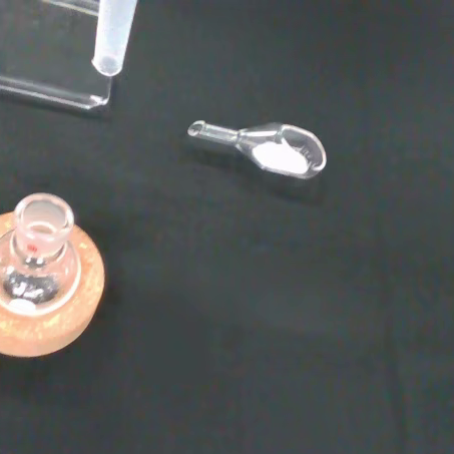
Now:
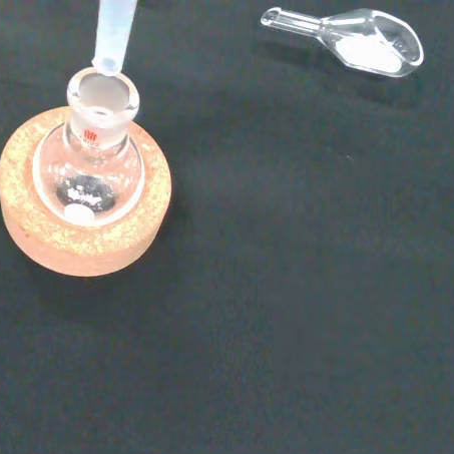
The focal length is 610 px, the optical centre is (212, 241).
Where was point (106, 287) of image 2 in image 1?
[46, 365]
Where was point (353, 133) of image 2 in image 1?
[265, 226]
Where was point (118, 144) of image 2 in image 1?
[56, 253]
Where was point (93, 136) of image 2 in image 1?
[34, 249]
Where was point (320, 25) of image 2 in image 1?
[237, 136]
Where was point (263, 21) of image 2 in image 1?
[190, 132]
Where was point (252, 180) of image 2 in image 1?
[177, 268]
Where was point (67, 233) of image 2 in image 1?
[12, 322]
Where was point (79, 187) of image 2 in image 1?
[23, 284]
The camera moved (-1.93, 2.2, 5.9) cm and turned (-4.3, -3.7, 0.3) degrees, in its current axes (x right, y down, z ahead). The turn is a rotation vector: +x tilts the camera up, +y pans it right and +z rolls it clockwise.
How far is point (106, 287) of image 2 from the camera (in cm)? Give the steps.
Match in image 1: (46, 365)
Lens distortion: small
With the camera's turn undone = (46, 365) rotated by (4.3, 3.7, -0.3) degrees = (90, 317)
Shift in y = 317 − 287 = 30 px
Pixels from centre = 317 − 241 = 76 px
Depth = (focal length × move down − pixels from centre × move ahead) / shift = (610 × 2.2 − 76 × 5.9) / 30 = (1342 − 448.4) / 30 = 893.6 / 30 = 29.8 cm
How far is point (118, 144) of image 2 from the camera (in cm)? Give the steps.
Match in image 1: (56, 253)
Lens distortion: small
With the camera's turn undone = (56, 253) rotated by (4.3, 3.7, -0.3) degrees = (97, 208)
Shift in y = 208 − 144 = 64 px
Pixels from centre = 208 − 241 = -33 px
Depth = (focal length × move down − pixels from centre × move ahead) / shift = (610 × 2.2 − (-33) × 5.9) / 64 = (1342 − (-194.7)) / 64 = 1536.7 / 64 = 24.0 cm
